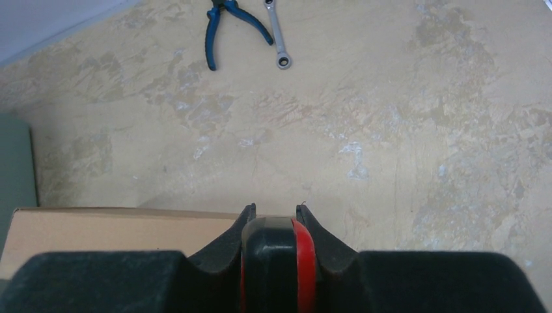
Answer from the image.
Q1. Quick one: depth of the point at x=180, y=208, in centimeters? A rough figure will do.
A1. around 43 cm

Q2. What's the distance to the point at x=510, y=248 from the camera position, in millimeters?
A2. around 358 mm

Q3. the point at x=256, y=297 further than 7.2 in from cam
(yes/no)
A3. no

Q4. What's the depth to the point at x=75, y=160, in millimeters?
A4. around 481 mm

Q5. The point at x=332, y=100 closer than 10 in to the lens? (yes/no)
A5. no

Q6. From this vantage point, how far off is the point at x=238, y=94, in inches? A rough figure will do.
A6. around 18 in

